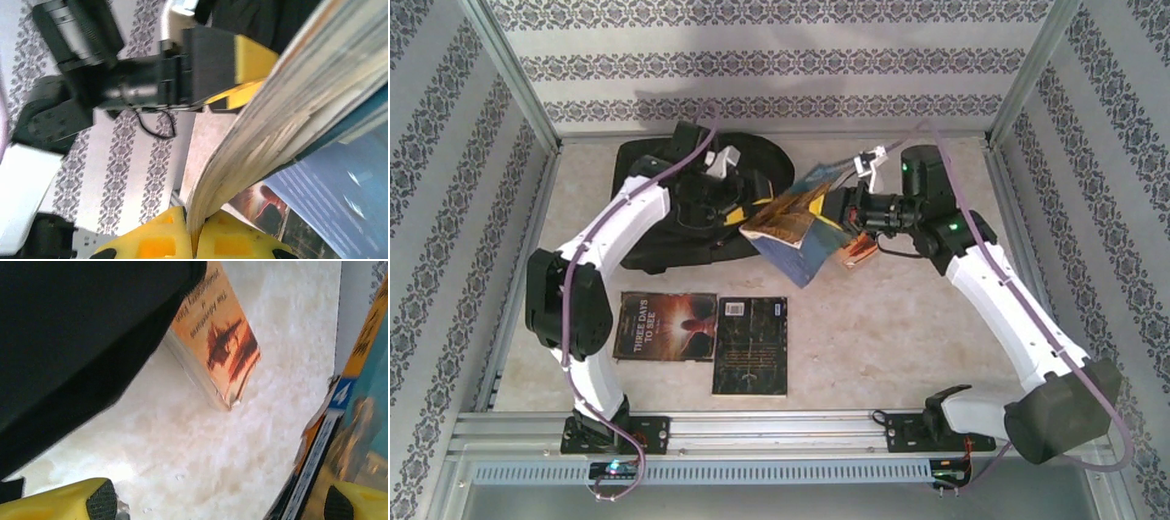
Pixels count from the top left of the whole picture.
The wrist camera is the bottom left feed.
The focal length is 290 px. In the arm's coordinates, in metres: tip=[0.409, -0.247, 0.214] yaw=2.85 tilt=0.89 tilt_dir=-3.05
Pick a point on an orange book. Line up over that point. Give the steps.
Orange book: pixel (217, 346)
Where the gripper would land: (30, 405)
Offset right in the image: about 0.181 m
Offset up in the image: about 0.043 m
Image right, in the arm's axes = (cos(yaw), sin(yaw)) = (cos(2.85), sin(2.85)) = (-0.958, 0.287)
Image up, in the arm's axes = (-sin(yaw), cos(yaw)) = (-0.287, -0.958)
Move = offset right * image right + offset up * image up = 0.181 * (-0.958, 0.287) + 0.043 * (-0.287, -0.958) = (-0.186, 0.011) m
Goal = tip + move = (0.409, -0.247) + (-0.186, 0.011) = (0.223, -0.236) m
Length of the move = sqrt((-0.186)^2 + 0.011^2) = 0.186 m
Lined up before the move (within 0.02 m)? 0.186 >= 0.02, so no
